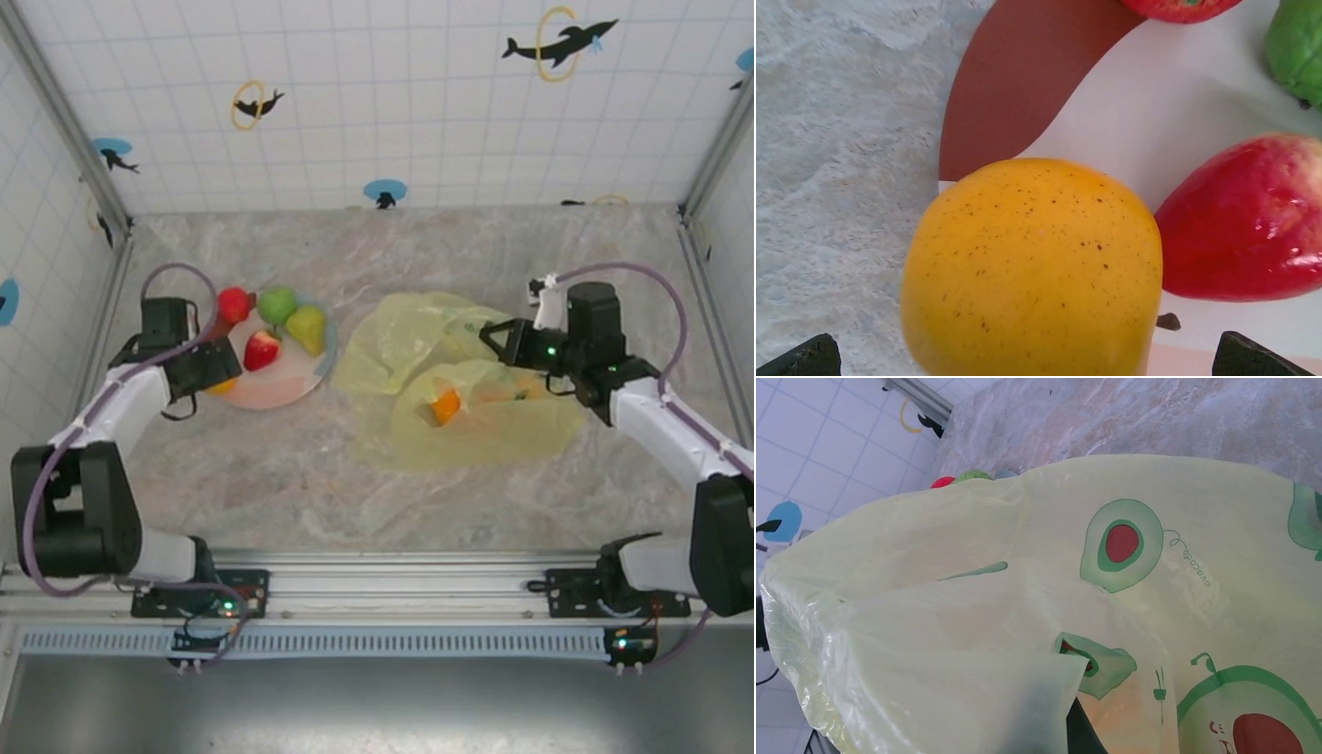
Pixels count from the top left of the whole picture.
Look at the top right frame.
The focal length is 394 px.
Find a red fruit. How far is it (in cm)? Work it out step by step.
Position in the image: (1253, 229)
Edges: (1248, 140), (1248, 301)
Size in the image = 301 − 140 = 161 px
Actual size ≈ 5.8 cm
Distance = focal length × actual size ÷ size in the image = 394 × 5.8 ÷ 161 = 14.2 cm
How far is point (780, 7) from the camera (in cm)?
15.5
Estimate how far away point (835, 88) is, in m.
0.157
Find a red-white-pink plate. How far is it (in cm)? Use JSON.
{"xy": [1172, 97], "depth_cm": 17.4}
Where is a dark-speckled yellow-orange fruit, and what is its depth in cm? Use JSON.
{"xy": [1032, 293], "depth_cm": 9.3}
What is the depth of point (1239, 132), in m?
0.178
